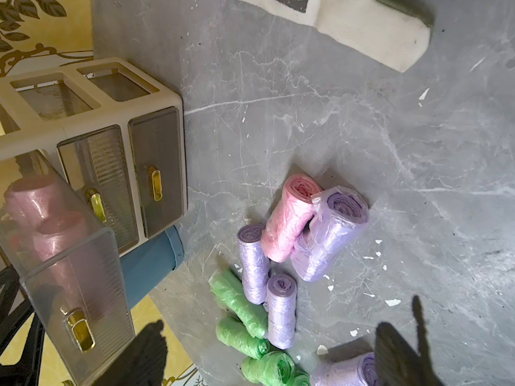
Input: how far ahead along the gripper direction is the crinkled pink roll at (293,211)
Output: Approximately 0.180 m.
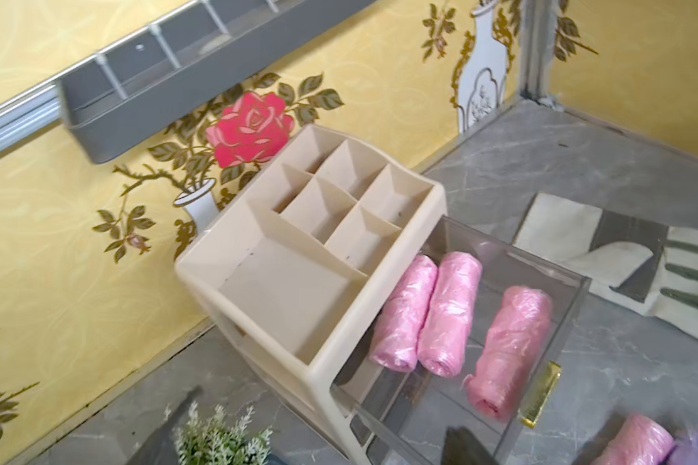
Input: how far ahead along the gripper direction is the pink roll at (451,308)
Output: Approximately 0.227 m.
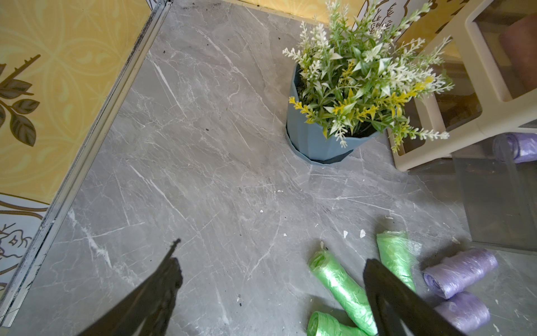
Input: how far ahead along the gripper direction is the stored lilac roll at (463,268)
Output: Approximately 0.116 m.
